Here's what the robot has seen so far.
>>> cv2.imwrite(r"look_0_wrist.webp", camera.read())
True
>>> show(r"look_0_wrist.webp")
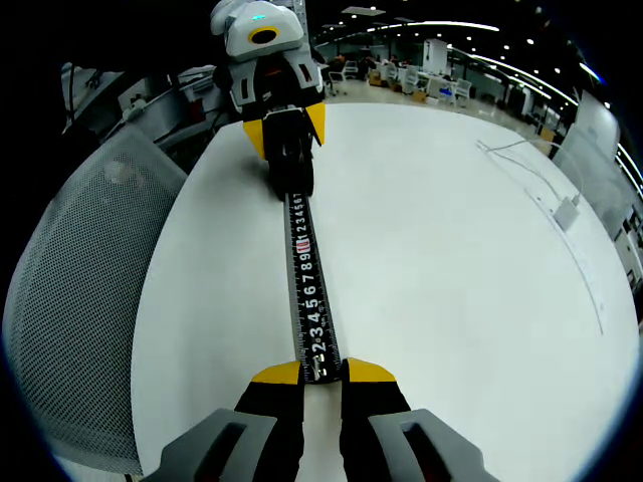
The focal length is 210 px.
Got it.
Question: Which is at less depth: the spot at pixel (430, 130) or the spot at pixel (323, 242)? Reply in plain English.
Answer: In this photo, of the spot at pixel (430, 130) and the spot at pixel (323, 242), the one closer to the camera is the spot at pixel (323, 242).

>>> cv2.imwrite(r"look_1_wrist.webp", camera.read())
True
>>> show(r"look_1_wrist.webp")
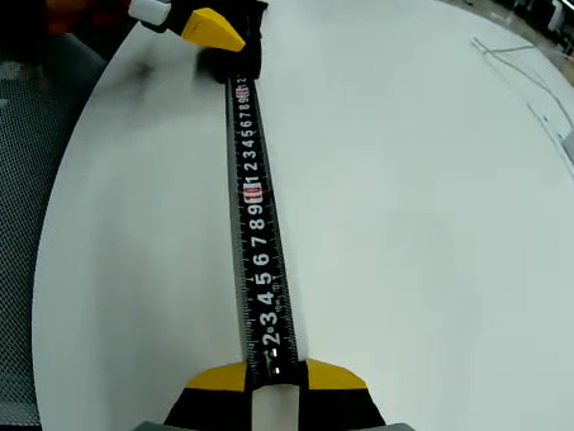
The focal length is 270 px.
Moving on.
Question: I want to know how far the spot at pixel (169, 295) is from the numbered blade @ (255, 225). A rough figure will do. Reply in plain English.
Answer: The spot at pixel (169, 295) and the numbered blade @ (255, 225) sit about 0.06m from each other.

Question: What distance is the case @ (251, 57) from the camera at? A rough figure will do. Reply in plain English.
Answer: Along the camera's viewing axis, the case @ (251, 57) is 0.21m out.

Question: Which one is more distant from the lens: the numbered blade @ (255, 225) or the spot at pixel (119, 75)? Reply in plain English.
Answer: Comparing the numbered blade @ (255, 225) with the spot at pixel (119, 75), the object at greater depth is the spot at pixel (119, 75).

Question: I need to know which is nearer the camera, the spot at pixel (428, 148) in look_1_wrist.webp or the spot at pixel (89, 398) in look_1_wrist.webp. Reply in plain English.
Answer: Of the spot at pixel (428, 148) in look_1_wrist.webp and the spot at pixel (89, 398) in look_1_wrist.webp, the one in front from the camera's view is the spot at pixel (89, 398) in look_1_wrist.webp.

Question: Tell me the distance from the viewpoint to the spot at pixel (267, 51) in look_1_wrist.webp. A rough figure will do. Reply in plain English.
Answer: From the lens, the spot at pixel (267, 51) in look_1_wrist.webp is about 0.22m away.

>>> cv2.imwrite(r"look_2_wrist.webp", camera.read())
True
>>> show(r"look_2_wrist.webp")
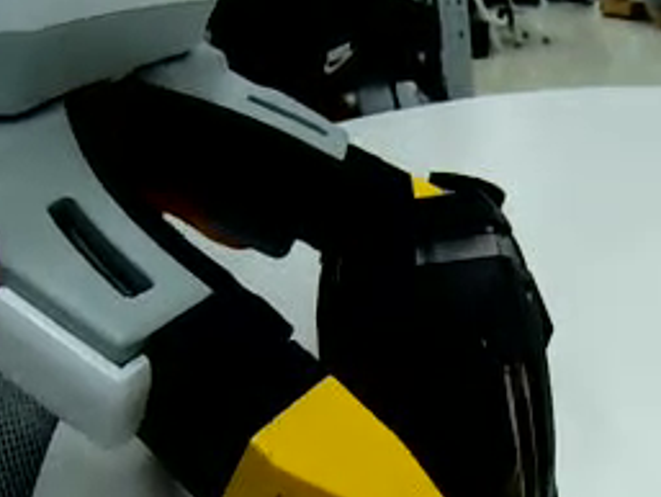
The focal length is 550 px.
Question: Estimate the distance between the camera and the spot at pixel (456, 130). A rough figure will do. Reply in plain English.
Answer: The camera is separated from the spot at pixel (456, 130) by 0.42m.

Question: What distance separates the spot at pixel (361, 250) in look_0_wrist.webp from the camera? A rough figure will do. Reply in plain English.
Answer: The spot at pixel (361, 250) in look_0_wrist.webp appears at a camera distance of 0.17m.

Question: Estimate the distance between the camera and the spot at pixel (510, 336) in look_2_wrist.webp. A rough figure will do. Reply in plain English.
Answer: Seen from the camera, the spot at pixel (510, 336) in look_2_wrist.webp lies at a depth of 0.09m.

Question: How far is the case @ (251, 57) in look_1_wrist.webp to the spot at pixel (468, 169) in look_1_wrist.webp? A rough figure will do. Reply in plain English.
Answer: The distance separating the case @ (251, 57) in look_1_wrist.webp and the spot at pixel (468, 169) in look_1_wrist.webp is roughly 0.20m.

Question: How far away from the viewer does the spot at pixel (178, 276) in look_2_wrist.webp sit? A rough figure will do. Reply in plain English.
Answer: The camera depth at the spot at pixel (178, 276) in look_2_wrist.webp is 0.10m.

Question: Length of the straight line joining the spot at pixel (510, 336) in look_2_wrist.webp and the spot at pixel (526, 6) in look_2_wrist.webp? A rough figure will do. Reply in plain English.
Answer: As the crow flies, the spot at pixel (510, 336) in look_2_wrist.webp to the spot at pixel (526, 6) in look_2_wrist.webp is 5.09m.

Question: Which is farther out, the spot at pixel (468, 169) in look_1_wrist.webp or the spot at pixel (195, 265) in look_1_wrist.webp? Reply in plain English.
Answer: Between the spot at pixel (468, 169) in look_1_wrist.webp and the spot at pixel (195, 265) in look_1_wrist.webp, the object deeper in the scene is the spot at pixel (468, 169) in look_1_wrist.webp.

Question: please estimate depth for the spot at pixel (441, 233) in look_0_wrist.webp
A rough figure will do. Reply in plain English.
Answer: The estimated depth of the spot at pixel (441, 233) in look_0_wrist.webp from the camera is 0.17m.

